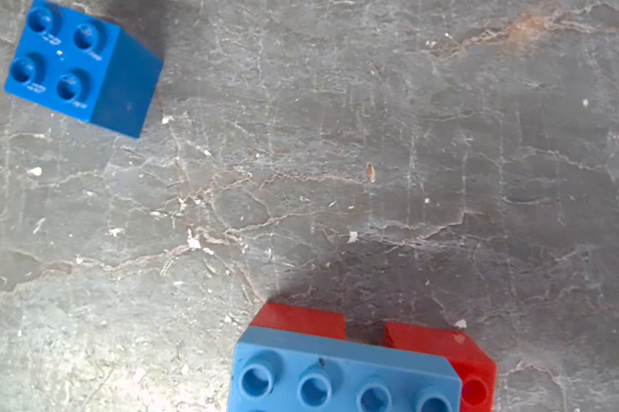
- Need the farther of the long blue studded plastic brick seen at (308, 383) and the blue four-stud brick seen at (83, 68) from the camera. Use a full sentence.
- In terms of distance to the camera, between the long blue studded plastic brick seen at (308, 383) and the blue four-stud brick seen at (83, 68) the larger belongs to the blue four-stud brick.
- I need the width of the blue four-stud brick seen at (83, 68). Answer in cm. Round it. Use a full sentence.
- To fit around the blue four-stud brick seen at (83, 68), the fingers should spread 3 cm.
